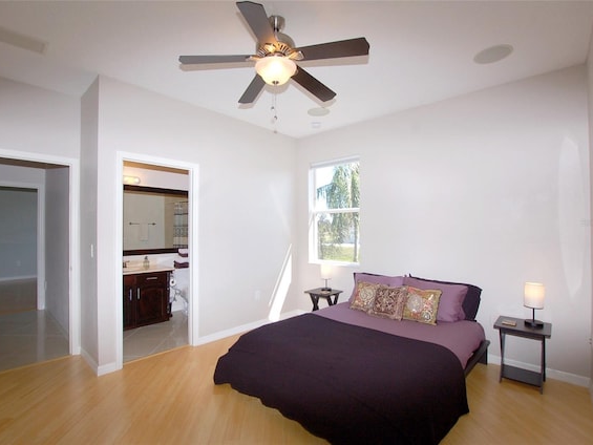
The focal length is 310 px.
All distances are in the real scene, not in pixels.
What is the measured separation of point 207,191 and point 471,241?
315cm

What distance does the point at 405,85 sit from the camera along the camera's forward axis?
132 inches

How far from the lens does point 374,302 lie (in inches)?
132

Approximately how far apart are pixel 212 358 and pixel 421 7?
12.1 ft

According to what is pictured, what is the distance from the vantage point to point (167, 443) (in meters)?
2.08

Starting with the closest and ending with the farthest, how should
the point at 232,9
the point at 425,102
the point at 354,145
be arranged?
the point at 232,9 < the point at 425,102 < the point at 354,145

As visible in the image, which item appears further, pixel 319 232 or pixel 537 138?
pixel 319 232

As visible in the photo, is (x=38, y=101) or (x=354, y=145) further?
(x=354, y=145)

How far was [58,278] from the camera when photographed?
4421 millimetres

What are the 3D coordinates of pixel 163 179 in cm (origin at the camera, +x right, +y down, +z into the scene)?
(-224, -71, 513)

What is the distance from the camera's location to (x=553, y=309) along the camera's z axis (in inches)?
121

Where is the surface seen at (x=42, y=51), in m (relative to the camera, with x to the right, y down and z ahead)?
(-2.18, -1.46, 2.58)

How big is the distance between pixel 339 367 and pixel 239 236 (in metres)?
2.57

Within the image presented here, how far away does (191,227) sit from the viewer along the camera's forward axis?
3.78 meters

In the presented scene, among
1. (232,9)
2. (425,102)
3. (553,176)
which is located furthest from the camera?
(425,102)

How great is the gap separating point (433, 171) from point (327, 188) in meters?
1.63

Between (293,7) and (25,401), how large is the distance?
3710 mm

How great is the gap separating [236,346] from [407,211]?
2.63 meters

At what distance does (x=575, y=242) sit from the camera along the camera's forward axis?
2965 millimetres

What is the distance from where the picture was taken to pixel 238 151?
431 cm

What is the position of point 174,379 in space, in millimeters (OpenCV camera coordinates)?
(-1175, 1507, 2948)

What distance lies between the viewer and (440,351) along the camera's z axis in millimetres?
2386

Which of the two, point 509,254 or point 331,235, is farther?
point 331,235
